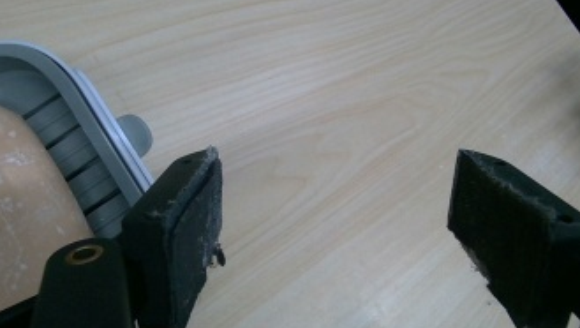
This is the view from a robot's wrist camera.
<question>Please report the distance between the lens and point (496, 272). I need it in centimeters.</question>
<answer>8.1cm</answer>
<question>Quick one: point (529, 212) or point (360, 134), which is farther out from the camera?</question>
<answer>Point (360, 134)</answer>
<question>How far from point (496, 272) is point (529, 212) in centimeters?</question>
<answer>1.8cm</answer>
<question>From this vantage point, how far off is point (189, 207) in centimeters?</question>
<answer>7.6cm</answer>
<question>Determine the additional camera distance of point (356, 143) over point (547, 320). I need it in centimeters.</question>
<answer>20.7cm</answer>
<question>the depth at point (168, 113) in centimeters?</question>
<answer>23.1cm</answer>
